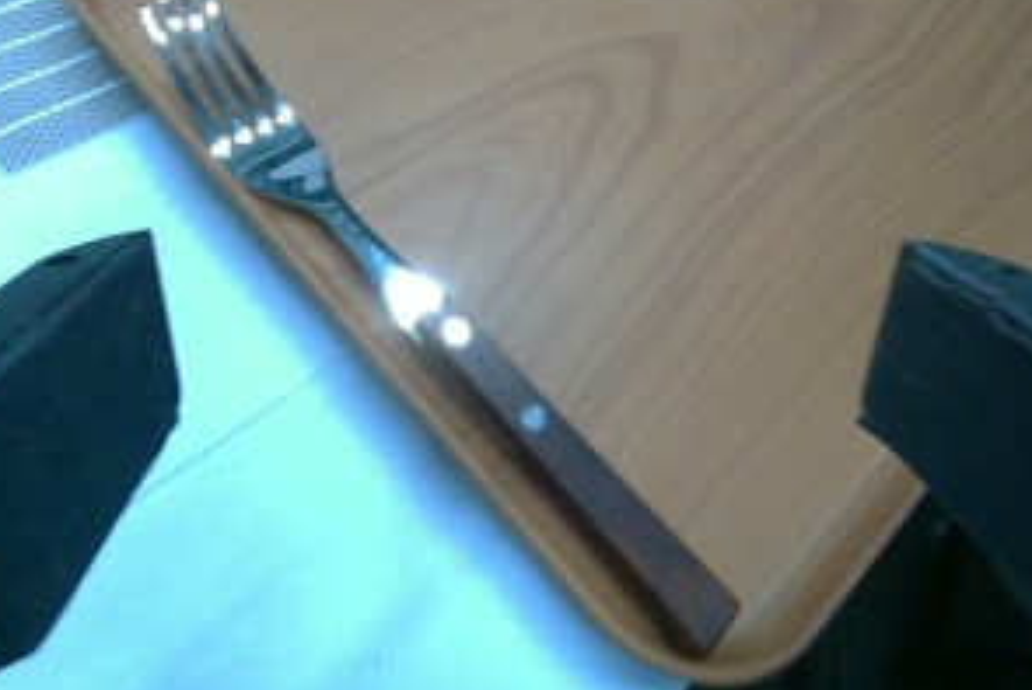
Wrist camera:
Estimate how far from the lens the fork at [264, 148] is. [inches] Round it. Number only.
8
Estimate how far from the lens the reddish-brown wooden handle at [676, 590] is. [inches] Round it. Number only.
7
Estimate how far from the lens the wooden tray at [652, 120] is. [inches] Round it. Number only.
9
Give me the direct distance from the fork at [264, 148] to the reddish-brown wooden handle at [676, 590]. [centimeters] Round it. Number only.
15
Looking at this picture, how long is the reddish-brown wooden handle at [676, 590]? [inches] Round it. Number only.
4
